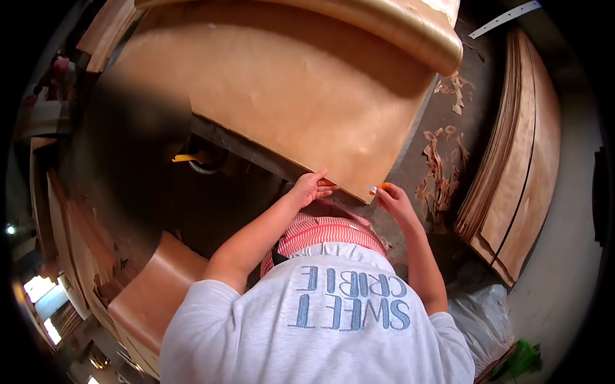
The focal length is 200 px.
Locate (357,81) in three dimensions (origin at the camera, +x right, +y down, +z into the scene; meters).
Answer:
(0.137, -0.319, 0.465)

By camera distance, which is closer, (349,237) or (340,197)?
(349,237)

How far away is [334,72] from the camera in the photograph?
0.455 metres

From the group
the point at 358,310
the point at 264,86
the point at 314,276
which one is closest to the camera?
the point at 358,310

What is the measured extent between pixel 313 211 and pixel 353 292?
434 millimetres

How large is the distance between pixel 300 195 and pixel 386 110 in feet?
1.128

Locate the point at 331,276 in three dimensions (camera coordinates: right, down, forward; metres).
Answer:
(0.030, 0.097, 0.224)

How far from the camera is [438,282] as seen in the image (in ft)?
1.084

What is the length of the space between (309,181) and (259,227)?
16.1 centimetres

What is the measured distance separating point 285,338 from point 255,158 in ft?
1.487

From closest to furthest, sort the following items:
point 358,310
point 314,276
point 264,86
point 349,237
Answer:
1. point 358,310
2. point 314,276
3. point 349,237
4. point 264,86

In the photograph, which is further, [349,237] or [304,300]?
[349,237]

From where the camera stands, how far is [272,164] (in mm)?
522

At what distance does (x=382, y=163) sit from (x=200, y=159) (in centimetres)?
57.5

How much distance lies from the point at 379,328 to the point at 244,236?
27.9cm

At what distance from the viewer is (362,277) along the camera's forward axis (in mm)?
232

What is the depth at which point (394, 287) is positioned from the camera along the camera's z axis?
0.217 meters

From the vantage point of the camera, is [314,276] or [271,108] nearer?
[314,276]

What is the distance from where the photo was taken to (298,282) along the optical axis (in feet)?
0.703

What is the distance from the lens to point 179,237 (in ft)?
4.511

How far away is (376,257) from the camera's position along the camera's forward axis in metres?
0.343

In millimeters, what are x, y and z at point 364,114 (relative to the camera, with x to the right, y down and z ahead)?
(153, -224, 486)

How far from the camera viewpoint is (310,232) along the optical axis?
424 mm
